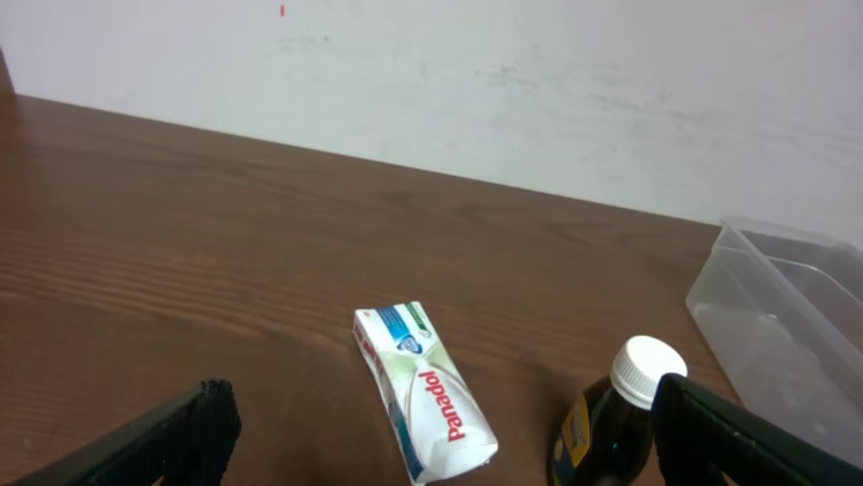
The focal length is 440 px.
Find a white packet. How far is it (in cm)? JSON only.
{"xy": [448, 443], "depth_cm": 24.2}
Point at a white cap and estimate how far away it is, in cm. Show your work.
Position in the image: (649, 358)
Opposite edges: (619, 393), (669, 346)
Span in pixels = sqrt((669 - 619)^2 + (393 - 346)^2) = 69 px
Actual span ≈ 3.5 cm
Depth = focal length * actual span / span in pixels = 440 * 3.5 / 69 = 22.3 cm
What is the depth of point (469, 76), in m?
0.548
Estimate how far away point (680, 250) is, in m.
0.560
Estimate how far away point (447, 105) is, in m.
0.569
